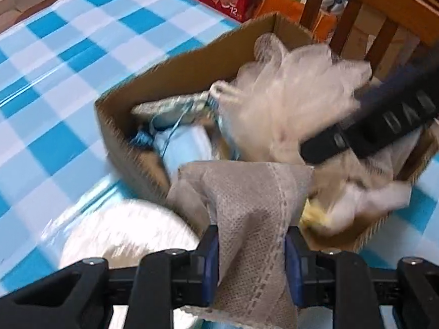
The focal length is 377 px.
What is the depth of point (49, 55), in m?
0.467
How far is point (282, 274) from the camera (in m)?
0.138
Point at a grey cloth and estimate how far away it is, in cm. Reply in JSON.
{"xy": [254, 210], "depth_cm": 14.7}
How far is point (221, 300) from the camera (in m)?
0.142
